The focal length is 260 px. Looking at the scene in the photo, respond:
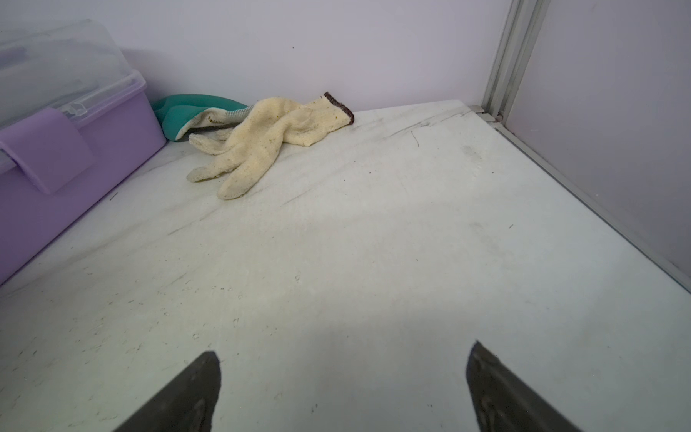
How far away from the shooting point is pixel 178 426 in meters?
0.074

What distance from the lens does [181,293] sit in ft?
0.625

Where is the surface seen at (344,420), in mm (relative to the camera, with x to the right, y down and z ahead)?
(-1, 101, 137)

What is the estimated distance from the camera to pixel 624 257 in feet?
0.683

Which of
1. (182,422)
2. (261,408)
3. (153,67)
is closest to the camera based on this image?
(182,422)

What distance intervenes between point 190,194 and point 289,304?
0.579 ft

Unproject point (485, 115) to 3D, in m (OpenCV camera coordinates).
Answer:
(0.225, -0.151, 0.423)

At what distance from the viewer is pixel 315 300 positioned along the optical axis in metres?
0.184

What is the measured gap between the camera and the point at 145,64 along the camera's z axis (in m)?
0.339

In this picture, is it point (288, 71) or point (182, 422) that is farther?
point (288, 71)

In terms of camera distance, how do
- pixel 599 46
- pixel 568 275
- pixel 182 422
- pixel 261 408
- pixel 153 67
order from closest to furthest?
pixel 182 422
pixel 261 408
pixel 568 275
pixel 599 46
pixel 153 67

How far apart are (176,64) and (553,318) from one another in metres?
0.479

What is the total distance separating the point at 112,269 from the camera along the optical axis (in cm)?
20.9

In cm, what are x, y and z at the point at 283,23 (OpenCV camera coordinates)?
(-8.5, -24.4, 35.1)

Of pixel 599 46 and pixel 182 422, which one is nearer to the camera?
pixel 182 422

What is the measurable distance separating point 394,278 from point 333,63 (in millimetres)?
331

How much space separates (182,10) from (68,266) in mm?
301

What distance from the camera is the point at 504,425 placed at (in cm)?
7.9

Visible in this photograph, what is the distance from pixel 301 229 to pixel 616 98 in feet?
1.101

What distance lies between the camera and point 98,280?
201 mm

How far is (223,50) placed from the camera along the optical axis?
1.151 ft

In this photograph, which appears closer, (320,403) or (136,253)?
(320,403)

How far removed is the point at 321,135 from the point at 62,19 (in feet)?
1.086
